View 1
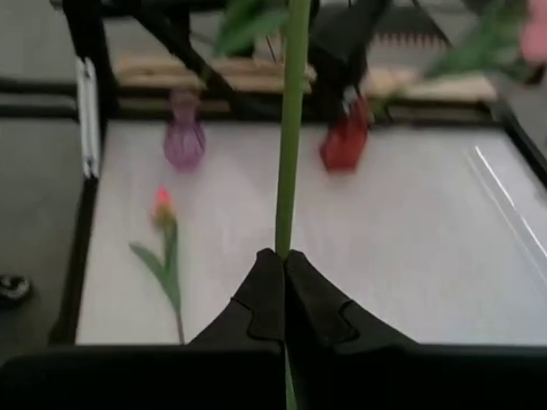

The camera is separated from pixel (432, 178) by 626mm.
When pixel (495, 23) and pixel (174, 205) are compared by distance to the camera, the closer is pixel (495, 23).
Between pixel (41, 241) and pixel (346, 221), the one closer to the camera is pixel (346, 221).
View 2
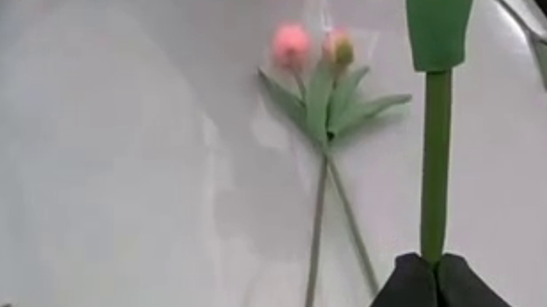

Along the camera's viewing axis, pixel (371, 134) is 493mm out.
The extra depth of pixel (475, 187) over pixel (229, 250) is 83mm.
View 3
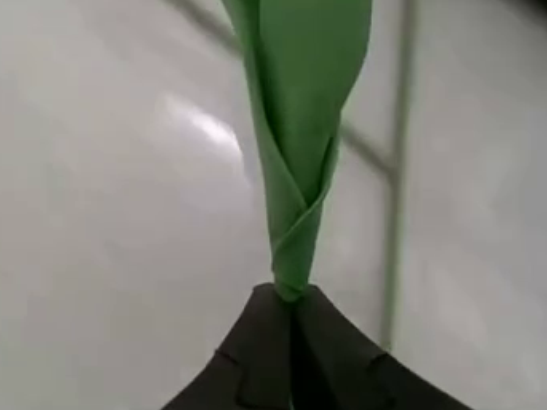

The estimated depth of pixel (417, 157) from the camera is 221mm.
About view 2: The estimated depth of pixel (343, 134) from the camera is 481mm.
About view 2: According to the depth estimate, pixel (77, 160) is 420mm from the camera.
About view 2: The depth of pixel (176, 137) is 452mm.
